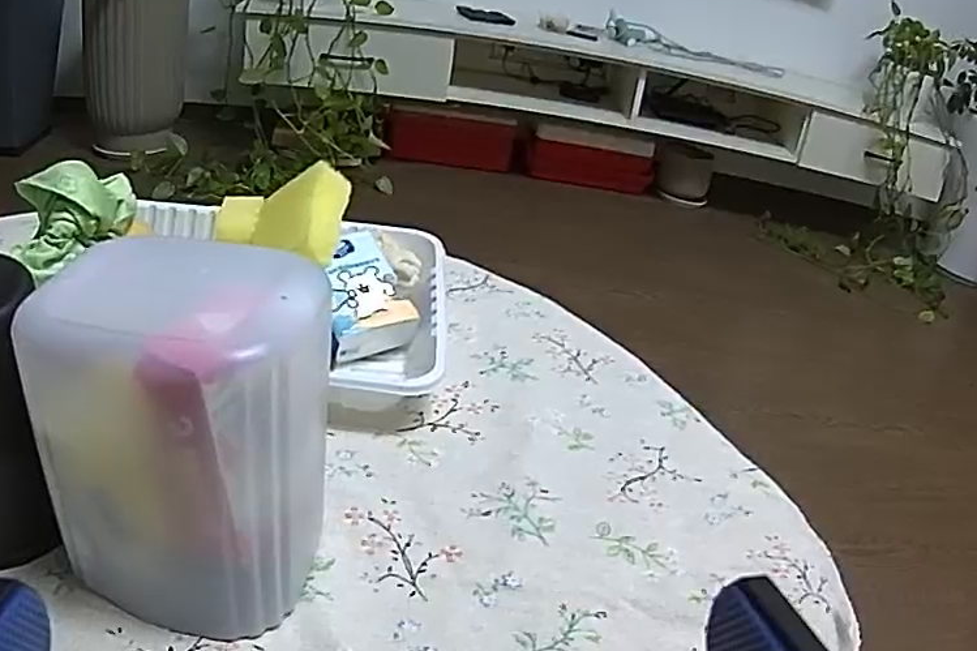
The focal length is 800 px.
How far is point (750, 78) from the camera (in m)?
1.852
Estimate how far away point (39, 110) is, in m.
2.009
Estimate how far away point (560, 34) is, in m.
1.870
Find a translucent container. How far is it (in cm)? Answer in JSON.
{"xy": [174, 365], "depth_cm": 24.2}
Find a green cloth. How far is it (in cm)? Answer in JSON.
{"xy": [86, 208], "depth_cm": 45.2}
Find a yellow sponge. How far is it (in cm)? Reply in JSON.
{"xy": [304, 219], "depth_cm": 43.5}
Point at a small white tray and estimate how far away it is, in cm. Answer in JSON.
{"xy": [390, 384], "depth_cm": 40.3}
